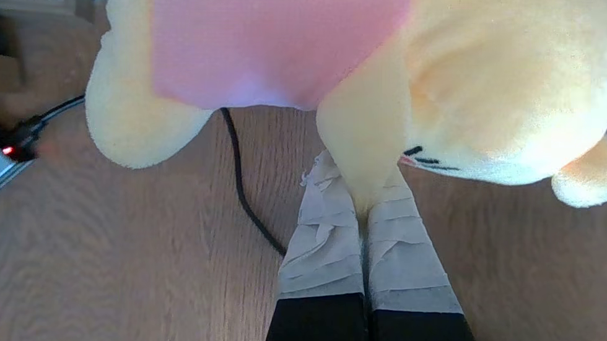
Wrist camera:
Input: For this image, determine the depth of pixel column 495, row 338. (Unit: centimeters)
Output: 67.4 centimeters.
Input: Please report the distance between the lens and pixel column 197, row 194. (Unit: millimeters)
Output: 569 millimeters.
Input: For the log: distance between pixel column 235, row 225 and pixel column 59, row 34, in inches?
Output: 13.2 inches.
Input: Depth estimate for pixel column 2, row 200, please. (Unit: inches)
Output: 20.8 inches.
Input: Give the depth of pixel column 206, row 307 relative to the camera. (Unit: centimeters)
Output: 58.6 centimeters.
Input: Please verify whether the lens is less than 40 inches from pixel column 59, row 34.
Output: Yes.
